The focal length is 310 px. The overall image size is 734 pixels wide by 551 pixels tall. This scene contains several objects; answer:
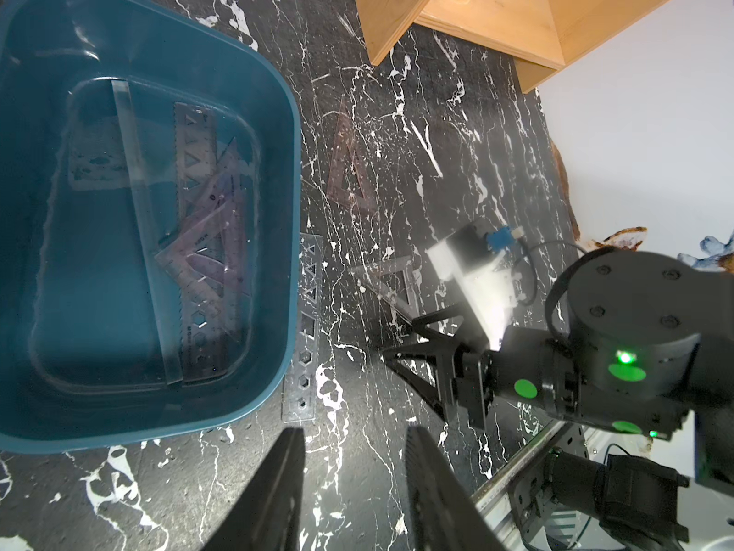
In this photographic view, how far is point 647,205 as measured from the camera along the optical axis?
1.839 feet

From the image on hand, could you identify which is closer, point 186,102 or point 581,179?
point 186,102

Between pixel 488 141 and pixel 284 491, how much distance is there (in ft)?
1.756

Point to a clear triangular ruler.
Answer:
(397,267)

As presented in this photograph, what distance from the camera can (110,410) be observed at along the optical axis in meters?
0.188

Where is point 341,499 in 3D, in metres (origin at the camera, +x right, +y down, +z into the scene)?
(-0.024, 0.193, 0.286)

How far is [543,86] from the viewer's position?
621 mm

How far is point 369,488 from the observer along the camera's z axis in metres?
0.303

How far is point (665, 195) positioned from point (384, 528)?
655mm

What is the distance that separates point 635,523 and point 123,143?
61.5cm

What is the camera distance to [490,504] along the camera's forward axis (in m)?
0.390

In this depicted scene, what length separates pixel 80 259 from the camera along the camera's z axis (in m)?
0.202

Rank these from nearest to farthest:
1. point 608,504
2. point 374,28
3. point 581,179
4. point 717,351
point 717,351, point 374,28, point 608,504, point 581,179

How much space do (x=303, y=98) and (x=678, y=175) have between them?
0.619 m

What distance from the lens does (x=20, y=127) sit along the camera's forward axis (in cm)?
16.7

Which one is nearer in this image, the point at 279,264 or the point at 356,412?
the point at 279,264

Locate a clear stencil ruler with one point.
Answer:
(305,328)

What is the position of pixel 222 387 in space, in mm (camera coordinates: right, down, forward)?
(-109, 79, 229)

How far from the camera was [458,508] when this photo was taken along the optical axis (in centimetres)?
6.2
